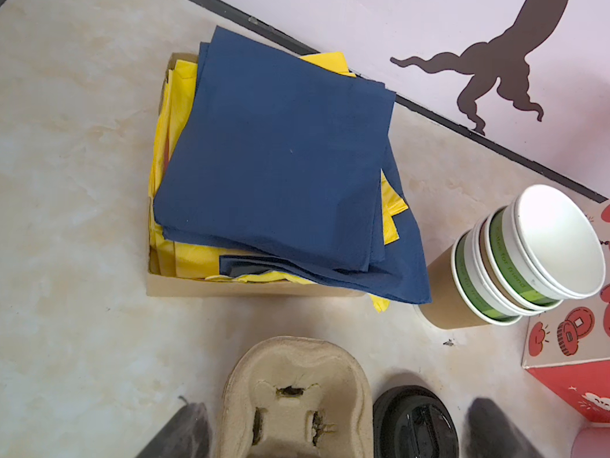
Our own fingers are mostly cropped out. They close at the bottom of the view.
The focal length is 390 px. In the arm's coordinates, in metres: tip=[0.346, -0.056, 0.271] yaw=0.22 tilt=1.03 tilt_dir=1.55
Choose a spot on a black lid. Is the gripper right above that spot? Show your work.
Black lid: at (415, 429)
Going straight down, the gripper lands at: (222, 438)
Gap right in the image ≈ 0.171 m
Gap up in the image ≈ 0.006 m
Image right, in the arm's axes = (cos(yaw), sin(yaw)) = (cos(0.22), sin(0.22)) = (0.976, 0.218)
Image up, in the arm's axes = (-sin(yaw), cos(yaw)) = (-0.218, 0.976)
Move = gap right × image right + gap up × image up = 0.171 × (0.976, 0.218) + 0.006 × (-0.218, 0.976) = (0.166, 0.043) m
Target = tip + move = (0.346, -0.056) + (0.166, 0.043) = (0.512, -0.013) m
Length of the move = √(0.166² + 0.043²) = 0.171 m
Lined up (within 0.02 m)? 0.171 ≥ 0.02, so no
